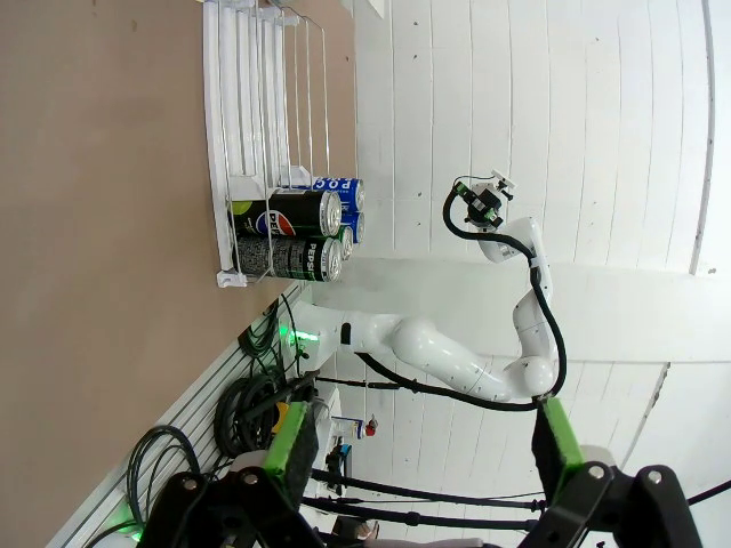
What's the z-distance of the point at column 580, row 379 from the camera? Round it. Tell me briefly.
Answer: Looks like 2.0 m.
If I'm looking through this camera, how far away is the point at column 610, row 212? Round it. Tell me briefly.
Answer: Roughly 1.7 m from the viewpoint.
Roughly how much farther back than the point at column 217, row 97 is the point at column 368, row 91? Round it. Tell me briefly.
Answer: My estimate is 1.4 m.
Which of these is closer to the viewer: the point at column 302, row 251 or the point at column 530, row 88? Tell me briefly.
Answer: The closer one is the point at column 302, row 251.
